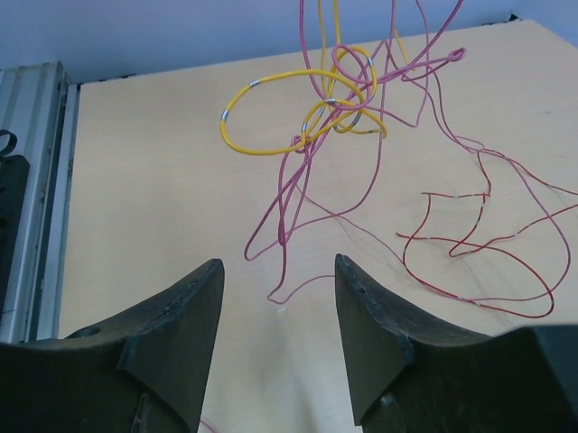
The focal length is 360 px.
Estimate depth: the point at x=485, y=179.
The point at x=485, y=179 sits about 35.6 cm away.
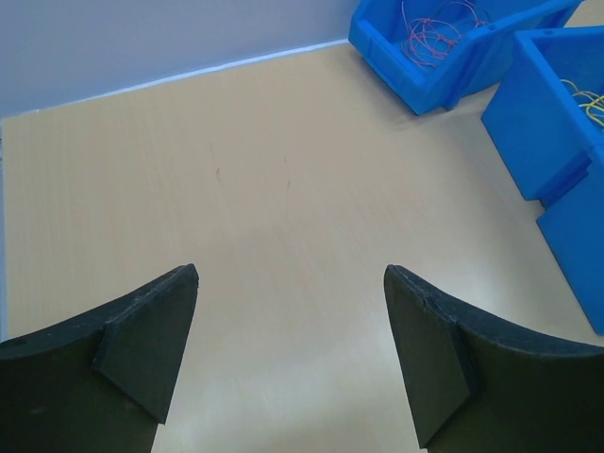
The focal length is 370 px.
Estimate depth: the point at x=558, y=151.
The point at x=558, y=151 sits about 35.1 cm away.
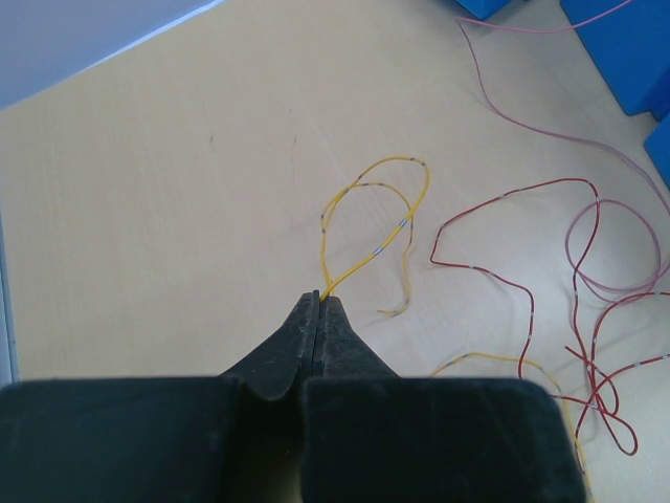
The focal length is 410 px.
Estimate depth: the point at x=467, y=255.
The point at x=467, y=255 sits about 30.1 cm away.
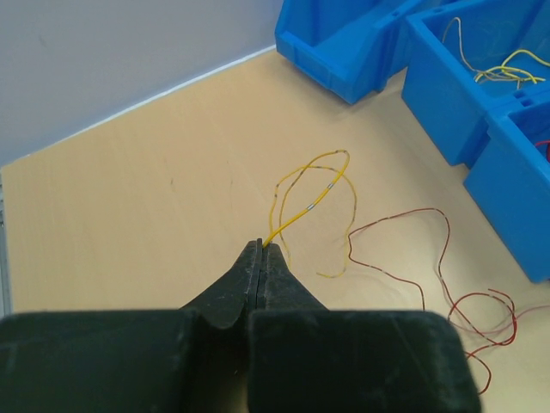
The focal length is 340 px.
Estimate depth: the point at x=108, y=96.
The point at x=108, y=96 sits about 48.0 cm away.
